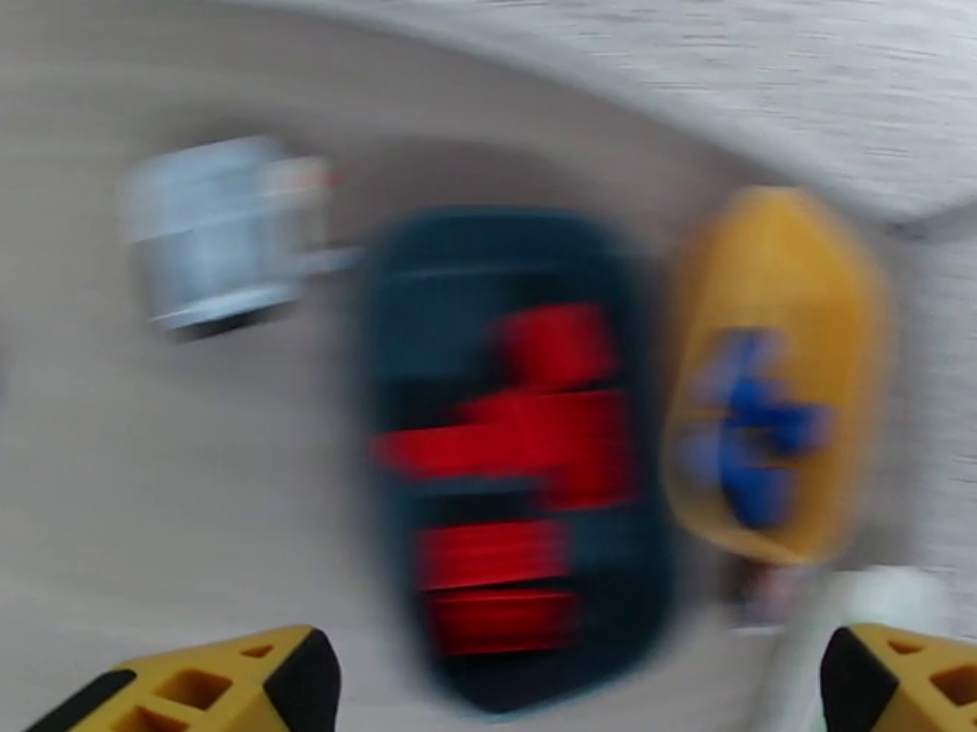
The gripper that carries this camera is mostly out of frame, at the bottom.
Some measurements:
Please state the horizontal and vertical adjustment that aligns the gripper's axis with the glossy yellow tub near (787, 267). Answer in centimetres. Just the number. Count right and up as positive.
+18.1, -4.3
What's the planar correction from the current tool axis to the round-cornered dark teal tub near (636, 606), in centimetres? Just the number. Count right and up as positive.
+4.3, -18.2
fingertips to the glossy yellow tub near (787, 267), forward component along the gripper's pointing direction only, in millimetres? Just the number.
388
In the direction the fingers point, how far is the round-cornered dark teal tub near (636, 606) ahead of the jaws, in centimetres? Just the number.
18.0
